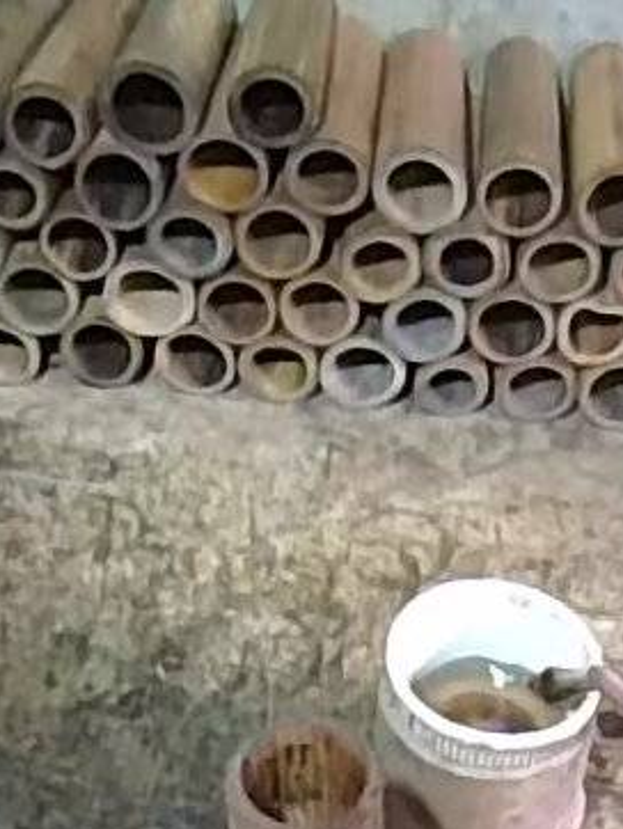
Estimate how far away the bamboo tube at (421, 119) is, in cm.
87.0
